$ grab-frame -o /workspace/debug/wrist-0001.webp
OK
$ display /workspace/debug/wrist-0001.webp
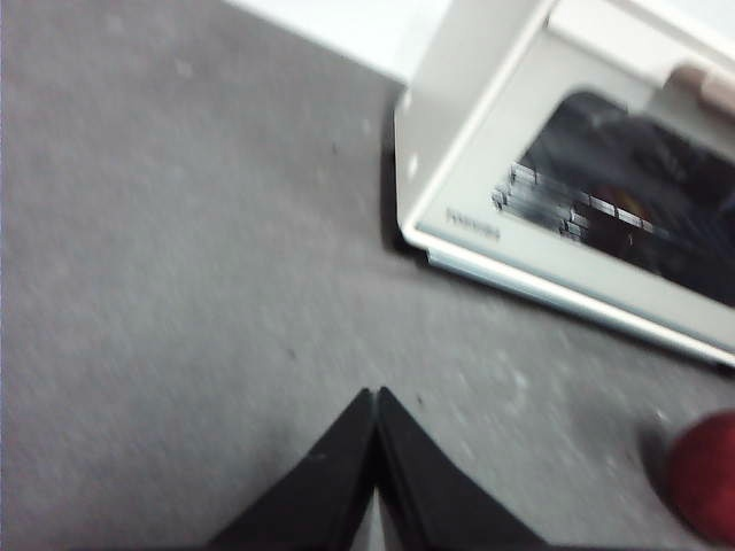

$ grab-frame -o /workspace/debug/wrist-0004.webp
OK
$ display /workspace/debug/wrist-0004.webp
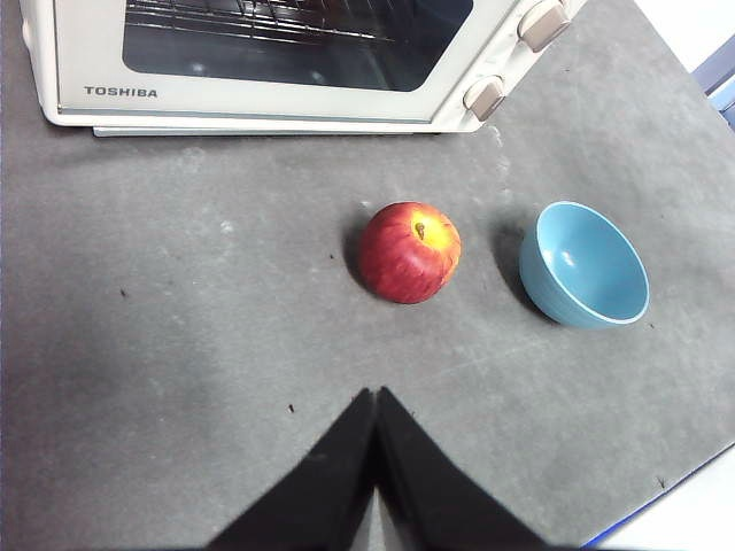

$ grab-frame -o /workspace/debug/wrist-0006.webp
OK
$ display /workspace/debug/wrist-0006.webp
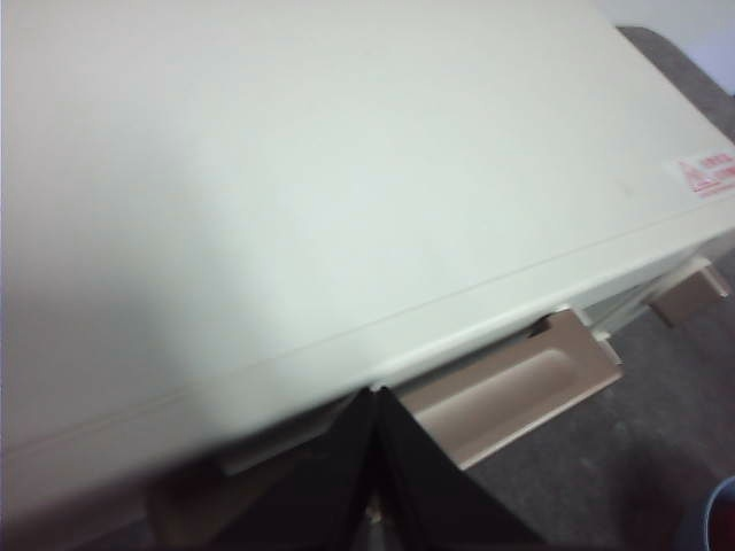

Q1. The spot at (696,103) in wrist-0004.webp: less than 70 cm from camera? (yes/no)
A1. No.

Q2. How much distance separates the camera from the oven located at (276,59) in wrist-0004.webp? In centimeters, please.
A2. 35.5

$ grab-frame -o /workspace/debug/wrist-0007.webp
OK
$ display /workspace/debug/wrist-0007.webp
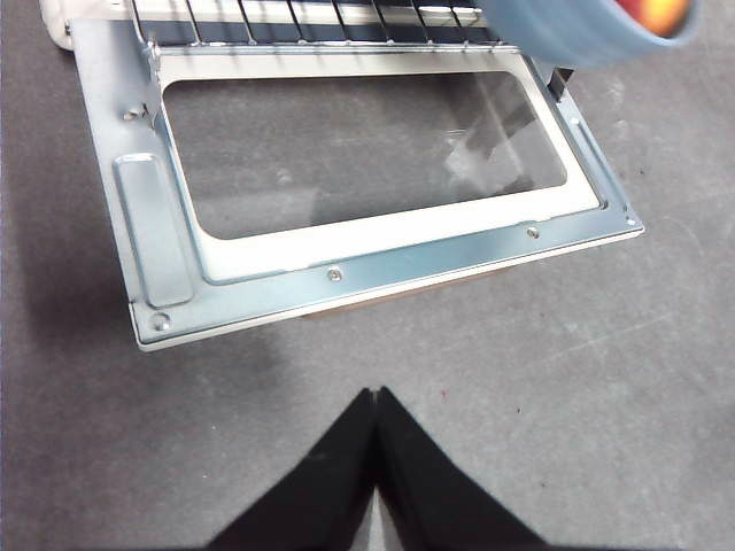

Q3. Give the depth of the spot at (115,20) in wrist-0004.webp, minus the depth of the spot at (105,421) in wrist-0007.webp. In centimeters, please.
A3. 5.5

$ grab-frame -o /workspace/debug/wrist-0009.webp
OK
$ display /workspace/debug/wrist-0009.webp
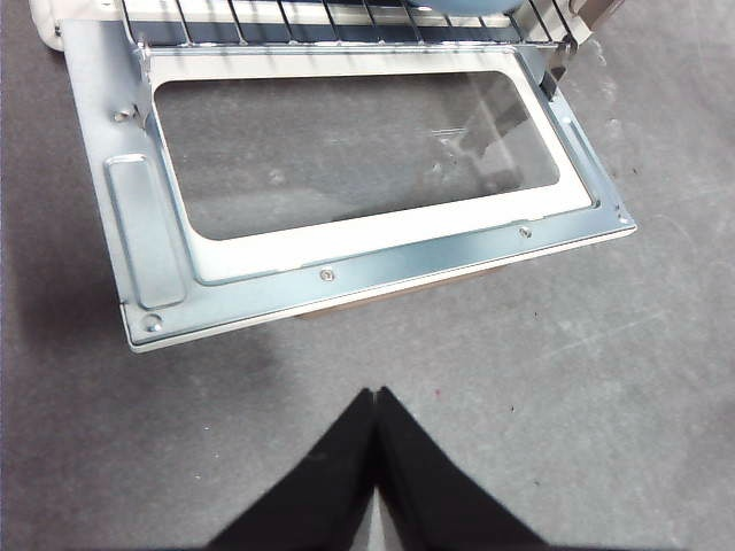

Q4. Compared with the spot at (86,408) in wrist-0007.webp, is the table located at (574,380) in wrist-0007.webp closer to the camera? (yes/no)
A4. No.

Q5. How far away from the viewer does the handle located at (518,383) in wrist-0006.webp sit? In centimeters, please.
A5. 14.9

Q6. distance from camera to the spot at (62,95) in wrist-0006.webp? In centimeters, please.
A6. 14.7

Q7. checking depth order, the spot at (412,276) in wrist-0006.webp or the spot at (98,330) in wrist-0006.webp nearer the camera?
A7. spot at (98,330) in wrist-0006.webp

